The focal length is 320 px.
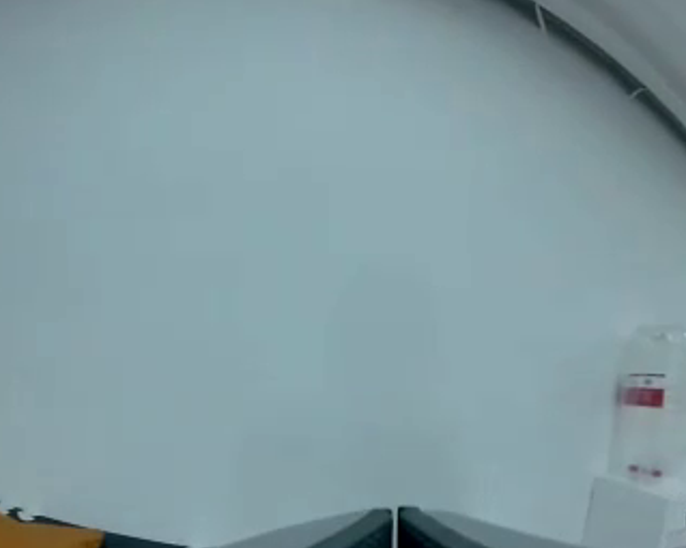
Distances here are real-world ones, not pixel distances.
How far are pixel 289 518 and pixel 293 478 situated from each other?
3.58 inches

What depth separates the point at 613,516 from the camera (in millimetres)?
583

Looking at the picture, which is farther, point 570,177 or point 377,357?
point 570,177

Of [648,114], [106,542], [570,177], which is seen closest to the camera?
[106,542]

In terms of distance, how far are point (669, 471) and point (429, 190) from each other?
1093 mm

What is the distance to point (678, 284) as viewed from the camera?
3.466ft

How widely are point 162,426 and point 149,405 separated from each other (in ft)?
0.16

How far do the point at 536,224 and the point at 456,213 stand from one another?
0.29m

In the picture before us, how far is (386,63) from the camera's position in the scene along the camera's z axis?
939 millimetres

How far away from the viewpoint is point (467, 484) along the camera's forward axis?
0.64 meters

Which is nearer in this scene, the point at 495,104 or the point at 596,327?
the point at 596,327

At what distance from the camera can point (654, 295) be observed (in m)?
0.98

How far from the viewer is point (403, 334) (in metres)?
0.71

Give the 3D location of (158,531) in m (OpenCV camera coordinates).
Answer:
(-0.397, 0.489, 0.484)

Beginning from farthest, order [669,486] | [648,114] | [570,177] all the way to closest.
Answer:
1. [648,114]
2. [570,177]
3. [669,486]

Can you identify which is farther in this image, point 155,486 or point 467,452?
point 467,452

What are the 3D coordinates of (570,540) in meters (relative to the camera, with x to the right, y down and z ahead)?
(0.707, 0.802, 0.633)

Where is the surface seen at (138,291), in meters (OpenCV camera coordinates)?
(-0.415, 0.019, 0.623)

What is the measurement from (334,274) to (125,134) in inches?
23.58

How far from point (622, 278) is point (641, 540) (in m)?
0.89

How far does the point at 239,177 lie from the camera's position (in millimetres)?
738

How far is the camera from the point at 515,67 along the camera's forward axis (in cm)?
110.0

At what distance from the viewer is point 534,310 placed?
32.04 inches
